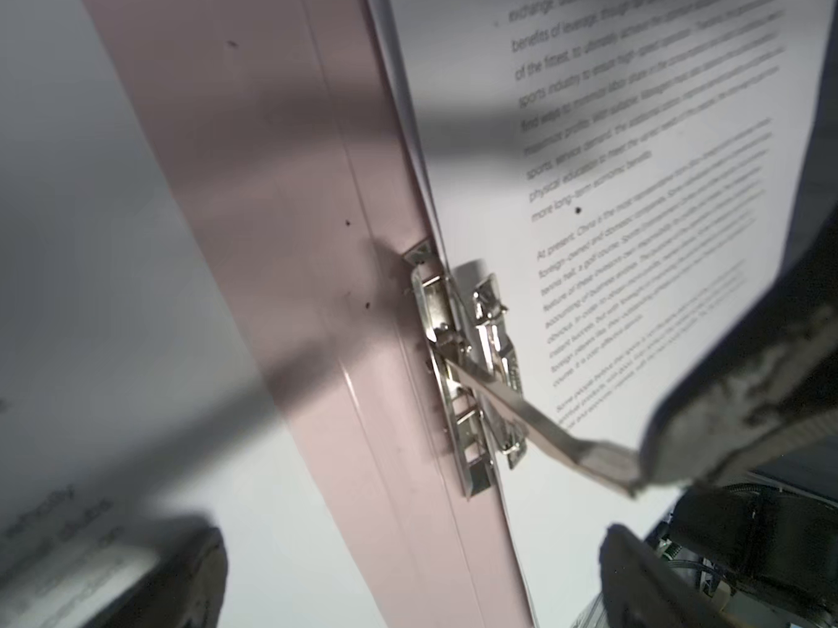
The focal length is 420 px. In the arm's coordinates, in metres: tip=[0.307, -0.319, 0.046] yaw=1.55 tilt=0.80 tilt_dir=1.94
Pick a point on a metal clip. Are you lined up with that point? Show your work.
Metal clip: at (467, 351)
Going straight down, the gripper lands at: (328, 490)
Error right in the picture: about 0.044 m
Error up in the picture: about 0.031 m
Picture right, in the arm's axes = (cos(yaw), sin(yaw)) = (cos(1.55), sin(1.55)) = (0.021, 1.000)
Picture up, in the arm's axes = (-sin(yaw), cos(yaw)) = (-1.000, 0.021)
Move = error right * picture right + error up * picture up = 0.044 * (0.021, 1.000) + 0.031 * (-1.000, 0.021) = (-0.030, 0.045) m
New position = tip + move = (0.307, -0.319) + (-0.030, 0.045) = (0.277, -0.274) m
Length of the move = sqrt((-0.030)^2 + 0.045^2) = 0.054 m
Lined up (within 0.02 m)? 0.054 >= 0.02, so no
